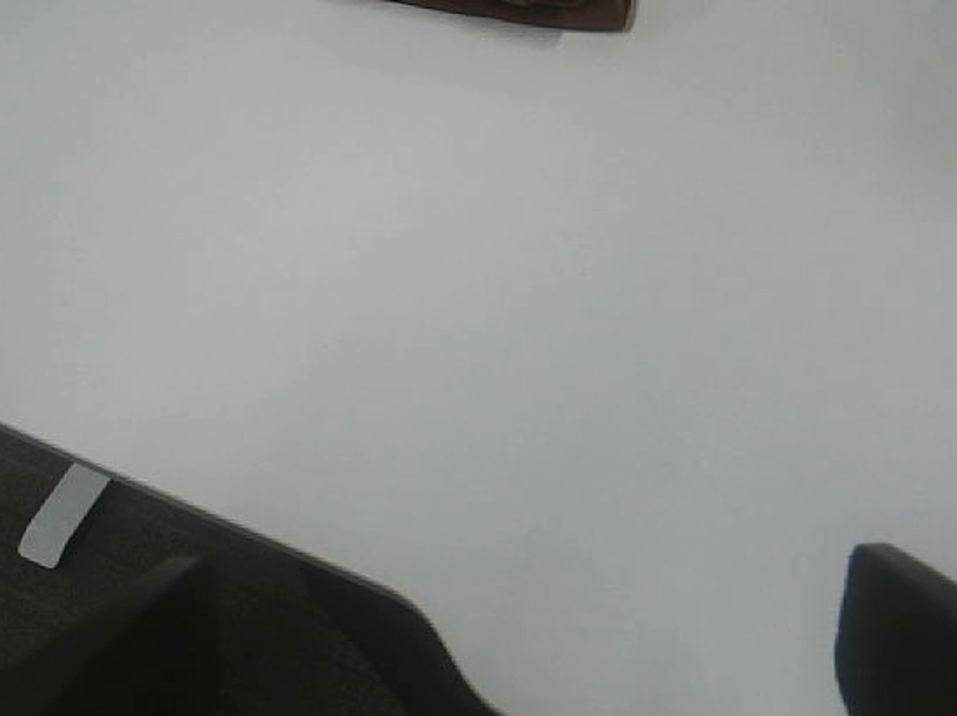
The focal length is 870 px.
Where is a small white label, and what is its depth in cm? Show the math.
Pixel: (65, 516)
Edge pixels: (43, 503), (79, 525)
Apparent span = sqrt((79 - 43)^2 + (525 - 503)^2) = 42 px
True span ≈ 6.3 cm
Distance = focal length * true span / apparent span = 870 * 6.3 / 42 = 130.5 cm
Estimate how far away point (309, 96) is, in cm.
46.6
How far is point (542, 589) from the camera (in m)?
0.34
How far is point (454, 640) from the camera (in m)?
0.34
